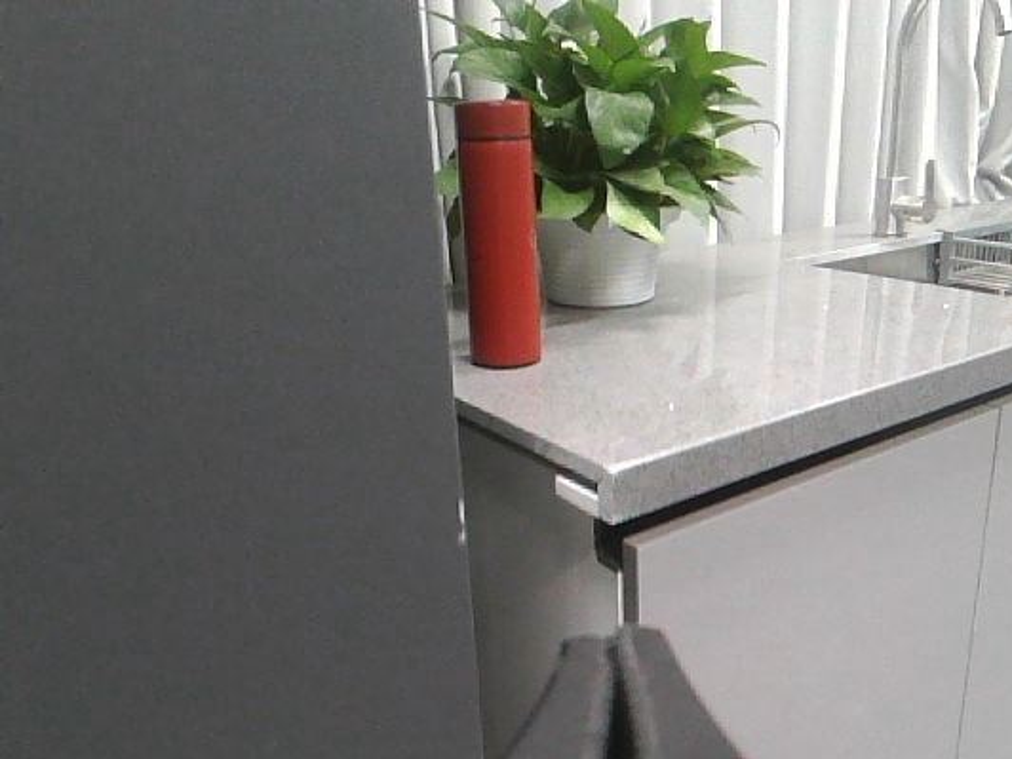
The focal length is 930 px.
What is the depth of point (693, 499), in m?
0.726
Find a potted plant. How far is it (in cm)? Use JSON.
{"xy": [600, 134], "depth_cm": 93.6}
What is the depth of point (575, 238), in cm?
107.9
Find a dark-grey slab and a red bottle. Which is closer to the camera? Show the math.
Dark-grey slab: pixel (212, 459), depth ≈ 36.9 cm
Red bottle: pixel (499, 233), depth ≈ 82.2 cm
Comparison: 36.9 < 82.2
Answer: dark-grey slab
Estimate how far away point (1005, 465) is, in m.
0.977
